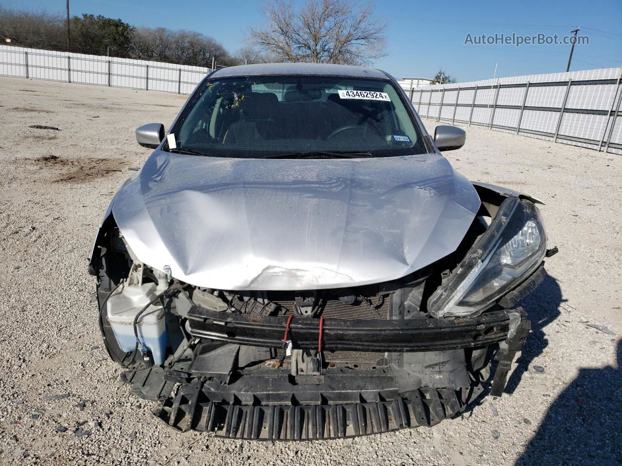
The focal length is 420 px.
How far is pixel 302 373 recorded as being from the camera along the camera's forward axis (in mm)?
1900

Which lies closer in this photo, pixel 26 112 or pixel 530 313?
pixel 530 313

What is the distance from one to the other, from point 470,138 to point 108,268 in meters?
16.5

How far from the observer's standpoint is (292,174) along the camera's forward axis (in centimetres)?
228

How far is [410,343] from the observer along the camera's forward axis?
1.72 metres

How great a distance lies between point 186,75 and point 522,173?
35584 millimetres

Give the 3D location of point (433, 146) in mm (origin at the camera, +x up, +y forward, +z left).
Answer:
(605, 2895, -856)

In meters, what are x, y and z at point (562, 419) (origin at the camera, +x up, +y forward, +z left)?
(-1.00, 2.21, -1.34)

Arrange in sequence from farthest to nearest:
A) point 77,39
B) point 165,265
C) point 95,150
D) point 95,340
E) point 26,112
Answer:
point 77,39
point 26,112
point 95,150
point 95,340
point 165,265

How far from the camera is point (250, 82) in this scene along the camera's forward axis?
321 centimetres

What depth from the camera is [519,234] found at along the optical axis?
6.61 ft

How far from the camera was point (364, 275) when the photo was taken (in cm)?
166

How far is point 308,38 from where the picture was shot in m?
29.9

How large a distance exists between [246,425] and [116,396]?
36.5 inches

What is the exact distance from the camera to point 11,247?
4.02 metres

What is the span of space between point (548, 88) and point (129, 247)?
60.1ft

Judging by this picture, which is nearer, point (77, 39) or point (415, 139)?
point (415, 139)

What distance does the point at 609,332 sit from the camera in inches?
121

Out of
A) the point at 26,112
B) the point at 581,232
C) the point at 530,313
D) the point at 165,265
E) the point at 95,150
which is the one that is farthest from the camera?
the point at 26,112

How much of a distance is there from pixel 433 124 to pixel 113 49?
155ft

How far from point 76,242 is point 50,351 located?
1.93 m

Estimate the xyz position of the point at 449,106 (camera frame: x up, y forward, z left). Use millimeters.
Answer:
(7797, 25469, -8513)

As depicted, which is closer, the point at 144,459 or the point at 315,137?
the point at 144,459
